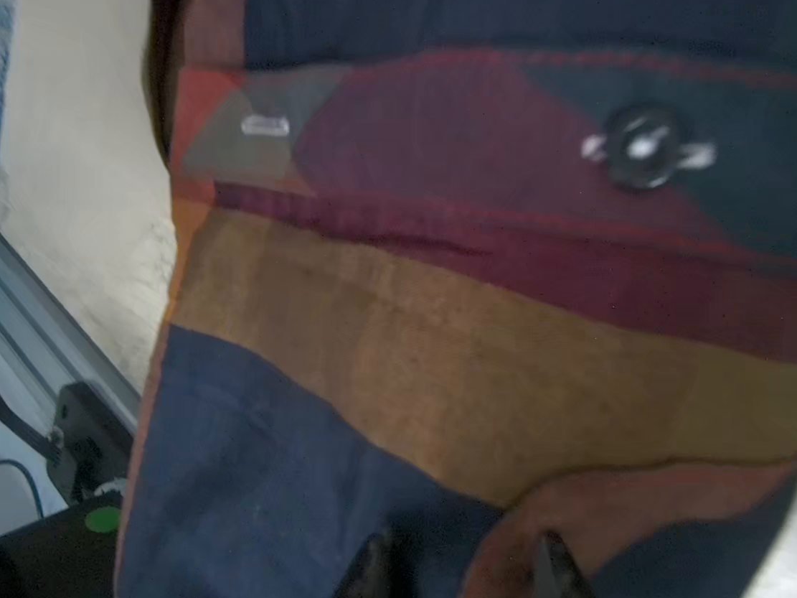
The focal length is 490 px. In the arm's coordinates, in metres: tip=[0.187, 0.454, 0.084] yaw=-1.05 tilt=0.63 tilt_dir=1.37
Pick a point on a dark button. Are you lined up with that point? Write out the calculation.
Dark button: at (646, 147)
Where the gripper would land, going straight down: (456, 568)
Offset right in the image ≈ 0.032 m
Offset up in the image ≈ 0.074 m
Image right, in the arm's axes = (cos(yaw), sin(yaw)) = (cos(-1.05), sin(-1.05)) = (0.498, -0.867)
Image up, in the arm's axes = (-sin(yaw), cos(yaw)) = (0.867, 0.498)
Move = offset right × image right + offset up × image up = 0.032 × (0.498, -0.867) + 0.074 × (0.867, 0.498) = (0.080, 0.009) m
Goal = tip + move = (0.187, 0.454) + (0.080, 0.009) = (0.267, 0.463) m
Distance to move = √(0.080² + 0.009²) = 0.081 m
Lined up (within 0.02 m)? 0.081 ≥ 0.02, so no
